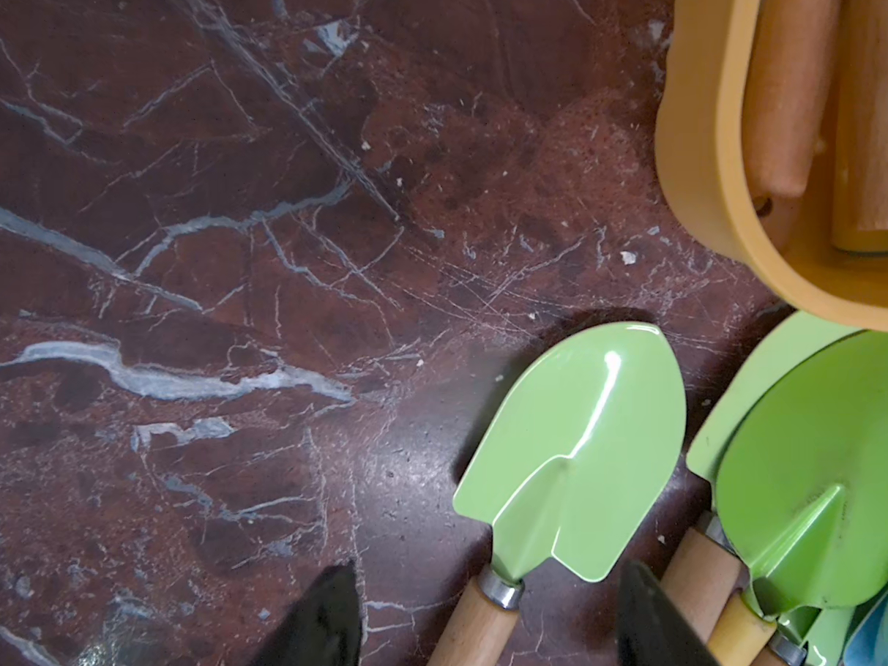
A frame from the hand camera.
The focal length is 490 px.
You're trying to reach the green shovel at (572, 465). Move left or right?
right

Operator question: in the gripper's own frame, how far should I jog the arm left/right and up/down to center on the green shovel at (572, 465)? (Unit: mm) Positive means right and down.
35, 51

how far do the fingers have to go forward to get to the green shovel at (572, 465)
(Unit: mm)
86

